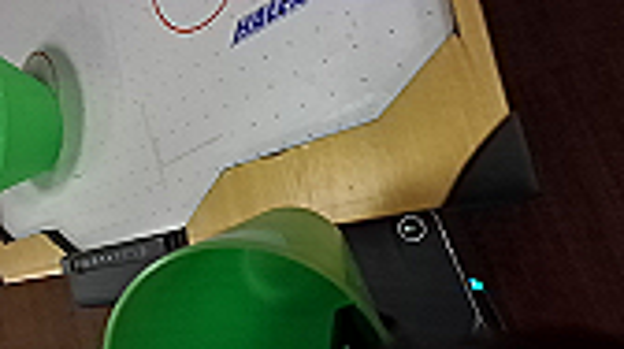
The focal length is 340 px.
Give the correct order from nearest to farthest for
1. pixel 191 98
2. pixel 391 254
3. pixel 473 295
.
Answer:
1. pixel 191 98
2. pixel 473 295
3. pixel 391 254

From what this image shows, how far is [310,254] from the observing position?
0.117 m

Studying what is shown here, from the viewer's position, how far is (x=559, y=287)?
31.86 inches

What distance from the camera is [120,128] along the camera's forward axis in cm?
39.8

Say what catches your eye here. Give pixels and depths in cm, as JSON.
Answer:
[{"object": "green bowl", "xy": [235, 291], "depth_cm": 18.7}]

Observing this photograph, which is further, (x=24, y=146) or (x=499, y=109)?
(x=24, y=146)

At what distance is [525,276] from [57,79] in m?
1.049

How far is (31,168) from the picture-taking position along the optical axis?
44.7 cm

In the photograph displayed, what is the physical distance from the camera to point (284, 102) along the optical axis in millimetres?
276

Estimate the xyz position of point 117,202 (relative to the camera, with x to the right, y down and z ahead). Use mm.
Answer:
(-236, 34, 408)

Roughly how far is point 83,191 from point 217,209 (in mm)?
263

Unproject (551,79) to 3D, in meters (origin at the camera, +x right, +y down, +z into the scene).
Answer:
(0.567, -0.224, 0.788)

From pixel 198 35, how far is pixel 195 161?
0.404 ft

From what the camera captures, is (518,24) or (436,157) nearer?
(436,157)

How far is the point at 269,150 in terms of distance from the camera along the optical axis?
28.6 cm

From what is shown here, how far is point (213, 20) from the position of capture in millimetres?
314

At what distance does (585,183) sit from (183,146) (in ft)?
2.878

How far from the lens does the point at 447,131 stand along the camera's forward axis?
203 millimetres
